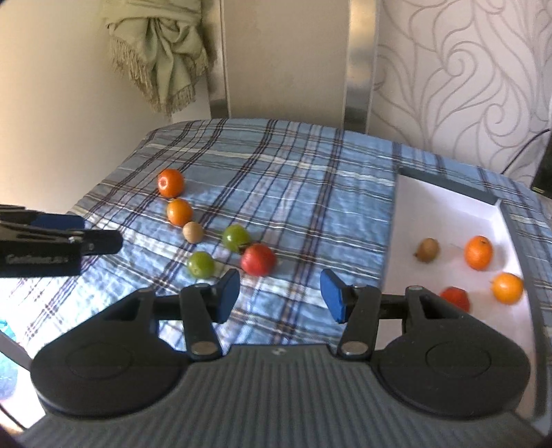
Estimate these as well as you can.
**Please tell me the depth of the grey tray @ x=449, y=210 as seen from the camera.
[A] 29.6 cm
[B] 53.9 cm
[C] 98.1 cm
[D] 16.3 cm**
[A] 29.6 cm

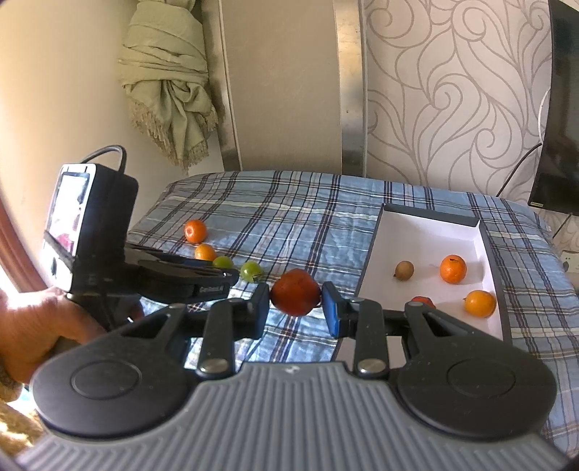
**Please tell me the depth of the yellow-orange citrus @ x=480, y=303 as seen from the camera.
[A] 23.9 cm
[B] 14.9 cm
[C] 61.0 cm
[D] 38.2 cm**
[A] 23.9 cm

